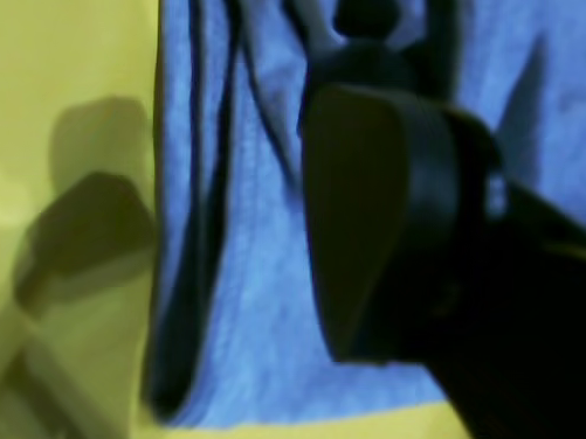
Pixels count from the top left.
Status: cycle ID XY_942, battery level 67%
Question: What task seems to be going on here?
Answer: Handling or folding a cloth item

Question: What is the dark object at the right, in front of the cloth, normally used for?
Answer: Gripping and holding things

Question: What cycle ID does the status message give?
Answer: XY_942

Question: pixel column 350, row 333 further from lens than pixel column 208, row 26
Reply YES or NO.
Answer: NO

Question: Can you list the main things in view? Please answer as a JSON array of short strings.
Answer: ["blue fabric", "yellowish surface", "dark gripper"]

